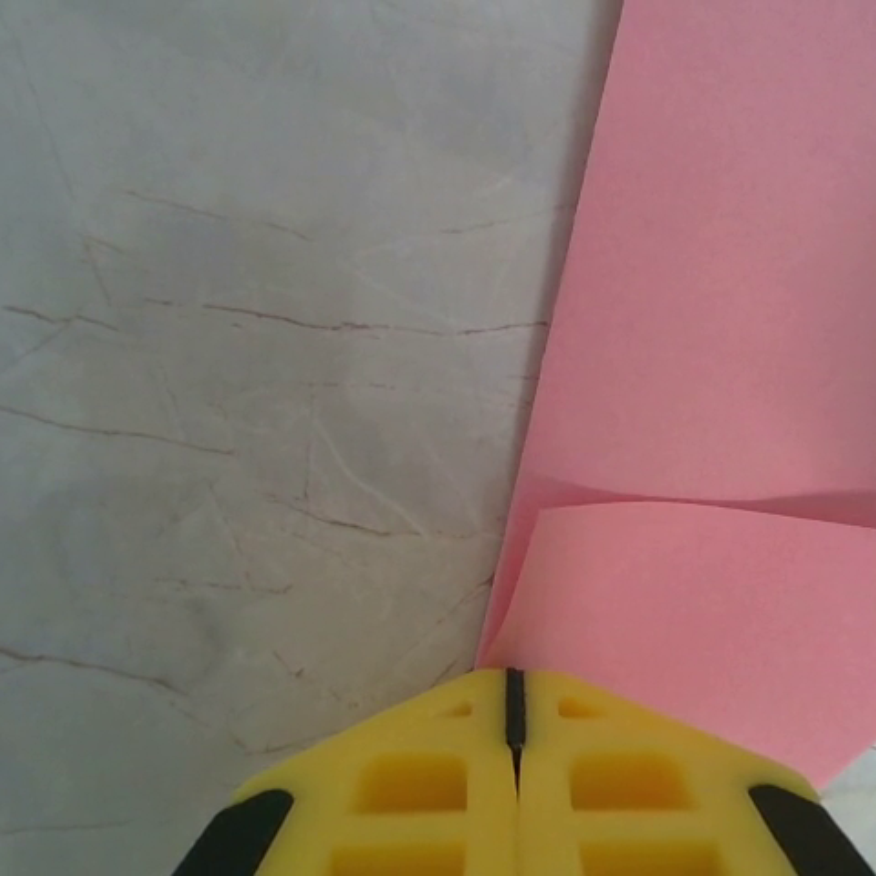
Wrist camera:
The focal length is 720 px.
**Question:** Estimate the gripper-frame move that brings the fingertips to the sheet at (814,329).
A: right: 4.4 centimetres, then up: 4.1 centimetres, then forward: 3.3 centimetres
B: left: 4.4 centimetres, then up: 4.1 centimetres, then forward: 3.3 centimetres
C: left: 4.4 centimetres, then down: 4.1 centimetres, then forward: 3.3 centimetres
D: right: 4.4 centimetres, then down: 4.1 centimetres, then forward: 3.3 centimetres
**Answer:** A: right: 4.4 centimetres, then up: 4.1 centimetres, then forward: 3.3 centimetres

